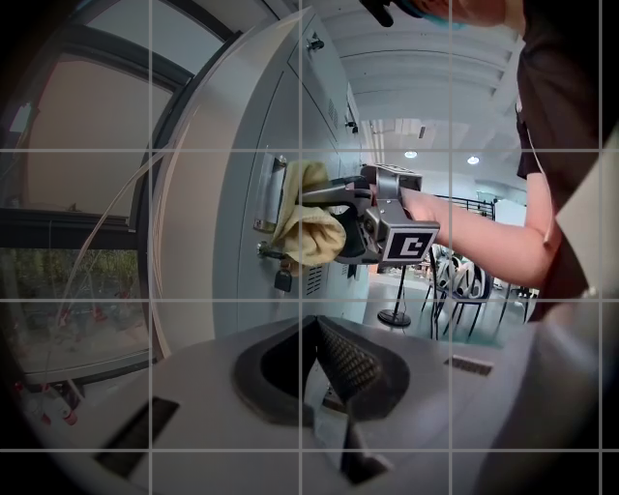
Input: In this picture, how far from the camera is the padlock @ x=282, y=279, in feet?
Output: 0.6
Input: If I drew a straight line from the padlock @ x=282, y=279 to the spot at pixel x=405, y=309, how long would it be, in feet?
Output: 7.7
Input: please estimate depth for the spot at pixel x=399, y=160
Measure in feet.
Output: 13.8
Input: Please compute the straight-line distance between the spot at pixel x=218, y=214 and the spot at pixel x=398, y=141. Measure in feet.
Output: 18.0
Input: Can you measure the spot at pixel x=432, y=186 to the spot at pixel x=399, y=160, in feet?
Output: 4.7
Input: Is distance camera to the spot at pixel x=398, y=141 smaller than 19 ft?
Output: Yep.
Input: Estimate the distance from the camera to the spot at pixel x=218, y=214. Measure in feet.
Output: 0.4
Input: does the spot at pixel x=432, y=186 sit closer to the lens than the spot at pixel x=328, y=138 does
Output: Nope.
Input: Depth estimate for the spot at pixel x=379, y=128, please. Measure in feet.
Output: 11.0
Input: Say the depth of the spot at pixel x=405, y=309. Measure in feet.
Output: 5.9
